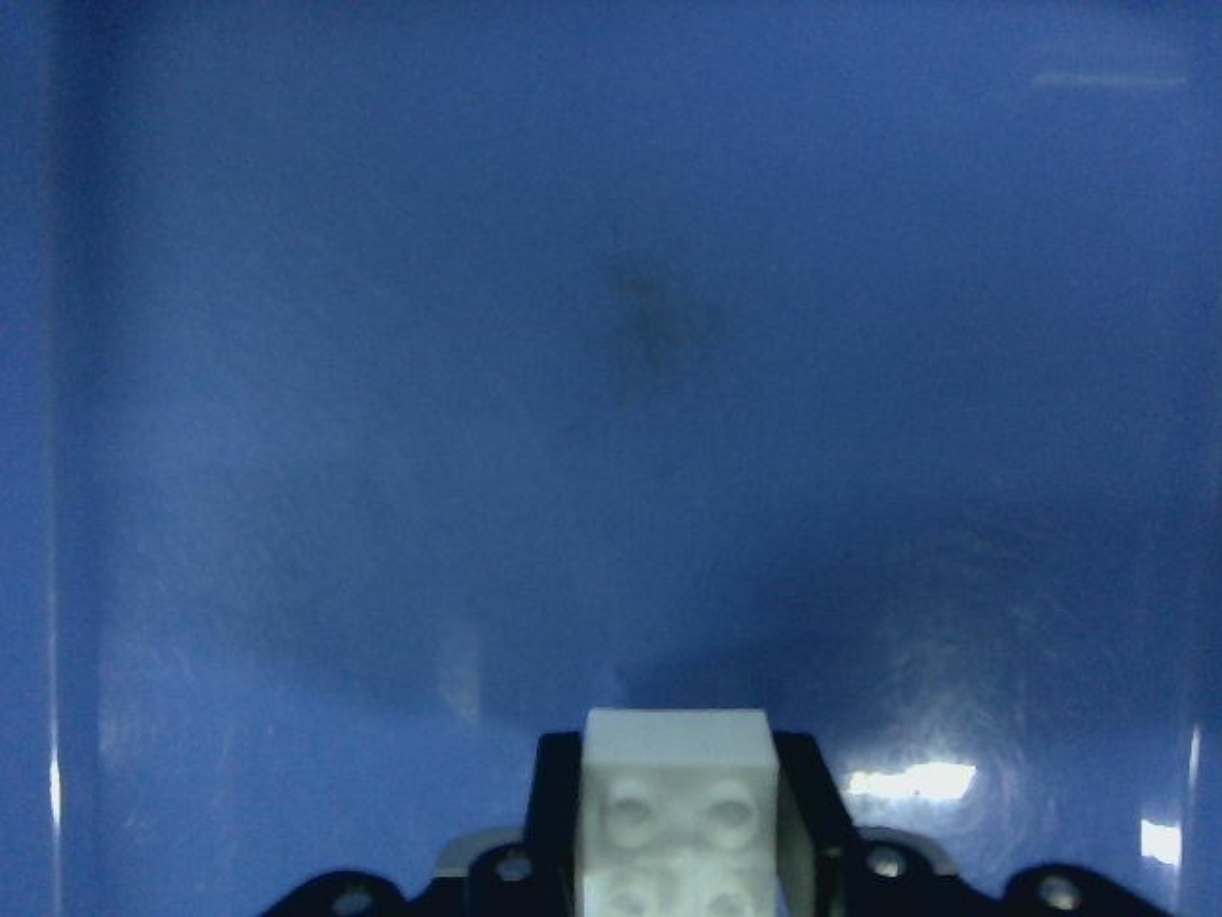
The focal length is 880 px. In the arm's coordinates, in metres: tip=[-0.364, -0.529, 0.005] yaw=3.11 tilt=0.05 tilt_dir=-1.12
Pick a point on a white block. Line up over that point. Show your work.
White block: at (678, 803)
Going straight down, the gripper lands at: (684, 778)
Offset right in the picture ≈ -0.002 m
Offset up in the picture ≈ 0.002 m
Picture right, in the arm's axes = (cos(yaw), sin(yaw)) = (cos(3.11), sin(3.11)) = (-1.000, 0.032)
Picture up, in the arm's axes = (-sin(yaw), cos(yaw)) = (-0.032, -1.000)
Move = offset right · picture right + offset up · picture up = -0.002 · (-1.000, 0.032) + 0.002 · (-0.032, -1.000) = (0.002, -0.002) m
New position = tip + move = (-0.364, -0.529) + (0.002, -0.002) = (-0.362, -0.531) m
Length of the move = √(0.002² + (-0.002)²) = 0.003 m
Lined up before moving (within 0.02 m)? 0.003 < 0.02, so yes
